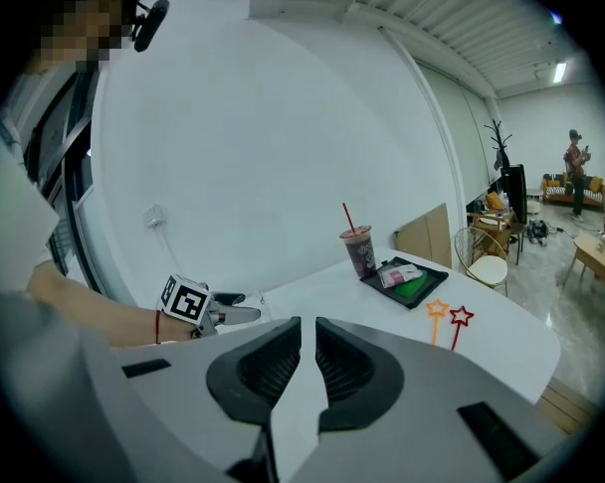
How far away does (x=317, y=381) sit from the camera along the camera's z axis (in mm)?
186

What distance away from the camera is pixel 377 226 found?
754 mm

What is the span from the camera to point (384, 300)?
297 mm

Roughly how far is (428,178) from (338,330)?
119.9 centimetres

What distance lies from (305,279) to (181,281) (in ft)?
1.380

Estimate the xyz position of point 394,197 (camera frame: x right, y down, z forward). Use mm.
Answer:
(518, -253, 753)

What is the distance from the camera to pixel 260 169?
0.592 meters

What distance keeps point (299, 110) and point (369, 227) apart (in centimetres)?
63.6

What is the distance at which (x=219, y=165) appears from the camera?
553 mm

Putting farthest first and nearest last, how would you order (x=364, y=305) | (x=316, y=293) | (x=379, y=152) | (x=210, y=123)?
(x=379, y=152) > (x=210, y=123) > (x=316, y=293) > (x=364, y=305)

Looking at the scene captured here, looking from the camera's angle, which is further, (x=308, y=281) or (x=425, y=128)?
(x=425, y=128)

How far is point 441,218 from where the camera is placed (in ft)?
2.773

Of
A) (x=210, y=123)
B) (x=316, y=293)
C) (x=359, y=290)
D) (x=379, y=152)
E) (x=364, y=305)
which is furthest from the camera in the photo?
(x=379, y=152)

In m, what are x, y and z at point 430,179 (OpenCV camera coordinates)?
(0.874, -0.433, 0.803)

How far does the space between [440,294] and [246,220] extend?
674 mm

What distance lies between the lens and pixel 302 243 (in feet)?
2.234

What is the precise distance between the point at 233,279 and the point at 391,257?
0.644 metres

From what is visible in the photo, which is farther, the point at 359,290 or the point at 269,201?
the point at 269,201

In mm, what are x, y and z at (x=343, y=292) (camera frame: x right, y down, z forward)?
(113, 140, 390)

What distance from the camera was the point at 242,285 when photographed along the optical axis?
64.8cm

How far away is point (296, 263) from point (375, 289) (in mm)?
406

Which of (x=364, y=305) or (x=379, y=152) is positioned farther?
(x=379, y=152)

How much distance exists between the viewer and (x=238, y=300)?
378mm
